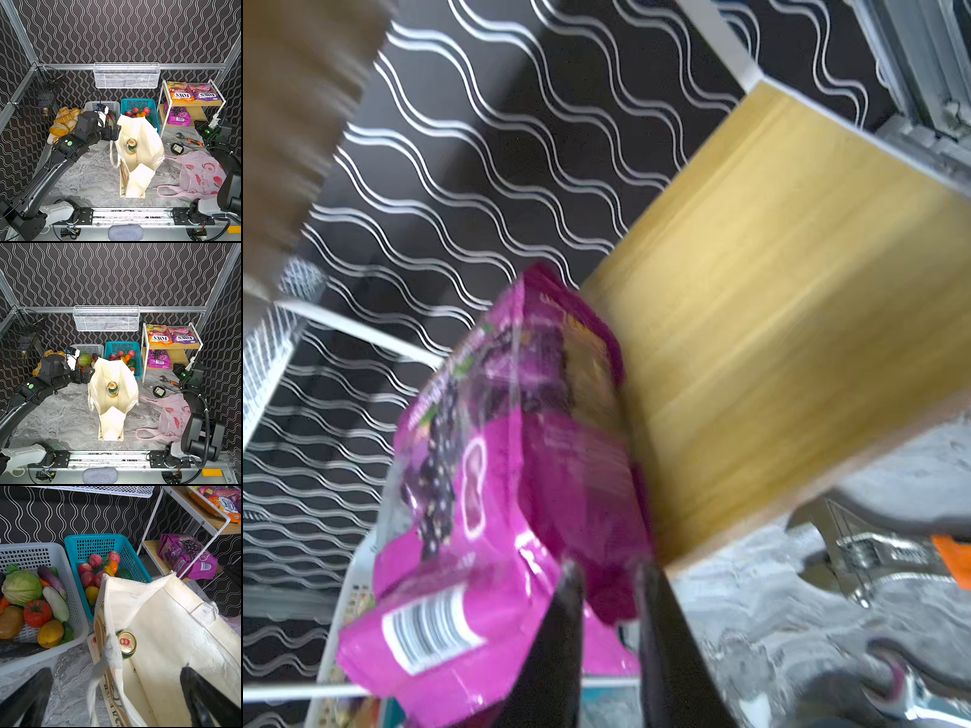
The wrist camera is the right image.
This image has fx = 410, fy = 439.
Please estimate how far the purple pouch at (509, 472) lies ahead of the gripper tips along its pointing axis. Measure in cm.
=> 4.9 centimeters
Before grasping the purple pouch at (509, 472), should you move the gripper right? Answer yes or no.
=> No
